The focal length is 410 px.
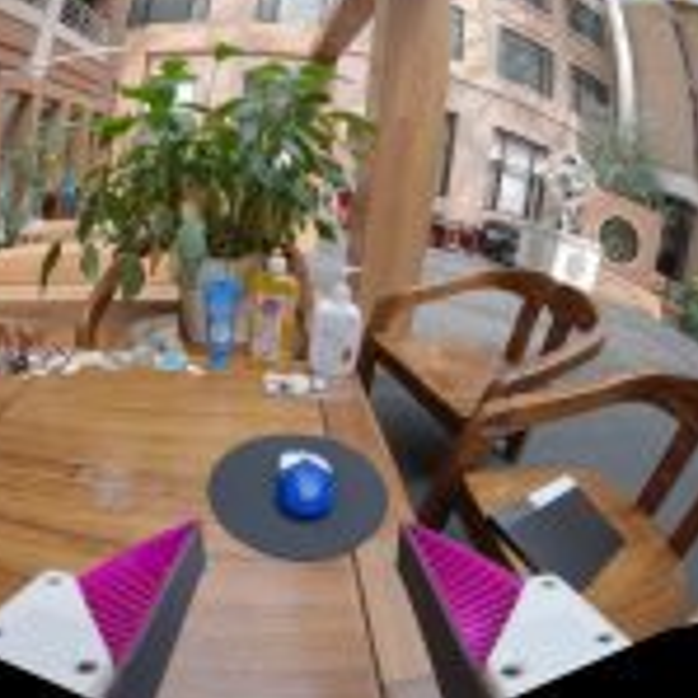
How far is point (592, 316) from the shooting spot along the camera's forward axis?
1.159 meters

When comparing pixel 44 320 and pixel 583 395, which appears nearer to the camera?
pixel 583 395

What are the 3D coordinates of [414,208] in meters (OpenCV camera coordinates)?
(0.299, -0.619, 1.724)

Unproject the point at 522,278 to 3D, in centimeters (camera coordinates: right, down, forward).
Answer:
(66.9, -27.5, 146.1)

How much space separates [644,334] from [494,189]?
358.9 centimetres

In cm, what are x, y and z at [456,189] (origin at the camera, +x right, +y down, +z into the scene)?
(187.4, -270.3, 643.7)

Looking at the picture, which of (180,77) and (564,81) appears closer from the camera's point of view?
(180,77)

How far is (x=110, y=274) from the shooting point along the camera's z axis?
1.095 meters

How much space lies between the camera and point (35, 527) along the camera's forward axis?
1.001ft

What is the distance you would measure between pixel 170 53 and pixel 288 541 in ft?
17.353

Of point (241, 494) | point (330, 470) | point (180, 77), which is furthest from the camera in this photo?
point (180, 77)

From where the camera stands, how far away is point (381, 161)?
1638 mm

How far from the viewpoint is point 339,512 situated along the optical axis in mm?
432

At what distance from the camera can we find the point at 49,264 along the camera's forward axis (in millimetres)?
944

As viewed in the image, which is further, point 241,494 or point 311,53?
point 311,53

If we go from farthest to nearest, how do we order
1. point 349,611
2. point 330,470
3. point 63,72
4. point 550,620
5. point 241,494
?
point 63,72 → point 330,470 → point 241,494 → point 349,611 → point 550,620

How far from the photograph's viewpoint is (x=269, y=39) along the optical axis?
3.771 metres

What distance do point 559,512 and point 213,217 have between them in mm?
1098

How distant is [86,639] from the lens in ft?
0.190

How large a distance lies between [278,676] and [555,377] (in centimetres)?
98.7

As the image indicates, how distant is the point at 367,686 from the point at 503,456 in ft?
4.781

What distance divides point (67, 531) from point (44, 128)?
22.091ft

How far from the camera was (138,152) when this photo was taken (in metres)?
0.999
